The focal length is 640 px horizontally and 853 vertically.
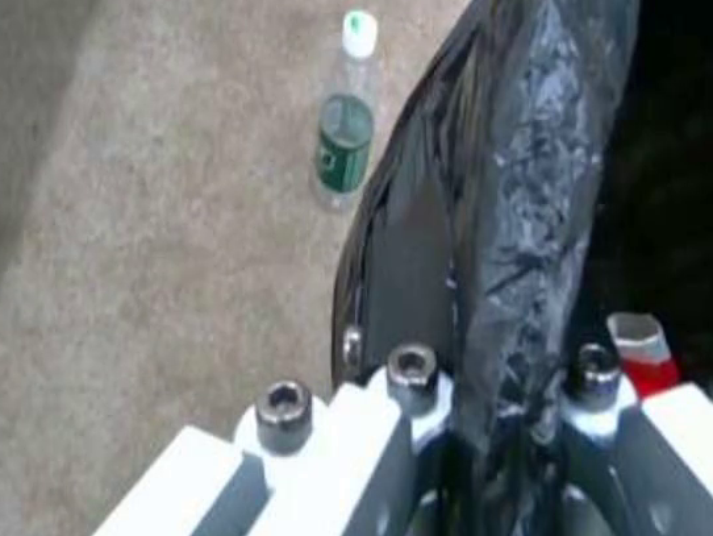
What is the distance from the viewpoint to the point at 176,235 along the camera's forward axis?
2.169 ft

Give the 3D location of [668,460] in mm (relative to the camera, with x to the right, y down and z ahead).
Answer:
(37, 17, 75)

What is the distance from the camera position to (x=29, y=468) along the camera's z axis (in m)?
0.54

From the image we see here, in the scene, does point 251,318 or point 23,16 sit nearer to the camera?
point 251,318

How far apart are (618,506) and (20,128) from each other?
0.72 meters

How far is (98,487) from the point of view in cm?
54.3

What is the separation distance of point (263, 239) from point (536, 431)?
60.1 centimetres

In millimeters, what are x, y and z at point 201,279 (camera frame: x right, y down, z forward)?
(-148, 8, 644)

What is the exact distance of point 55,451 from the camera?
21.64 inches

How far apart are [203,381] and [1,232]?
0.730 feet

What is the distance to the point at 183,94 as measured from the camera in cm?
74.9

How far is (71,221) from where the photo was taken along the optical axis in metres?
0.65

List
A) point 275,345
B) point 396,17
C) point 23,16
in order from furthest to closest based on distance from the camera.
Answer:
point 396,17, point 23,16, point 275,345

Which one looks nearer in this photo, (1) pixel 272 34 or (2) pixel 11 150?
(2) pixel 11 150

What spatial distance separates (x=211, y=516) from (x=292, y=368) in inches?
21.38

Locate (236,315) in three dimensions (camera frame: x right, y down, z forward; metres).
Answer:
(-0.113, 0.033, 0.633)

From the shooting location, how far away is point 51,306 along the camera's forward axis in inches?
23.81

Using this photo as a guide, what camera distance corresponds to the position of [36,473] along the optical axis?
1.770 feet

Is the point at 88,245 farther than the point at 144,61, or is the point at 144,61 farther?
the point at 144,61

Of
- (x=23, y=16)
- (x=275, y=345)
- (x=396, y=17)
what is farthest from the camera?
(x=396, y=17)

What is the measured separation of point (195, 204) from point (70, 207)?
0.12 meters

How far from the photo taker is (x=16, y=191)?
0.65 m

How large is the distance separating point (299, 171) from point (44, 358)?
0.29 meters
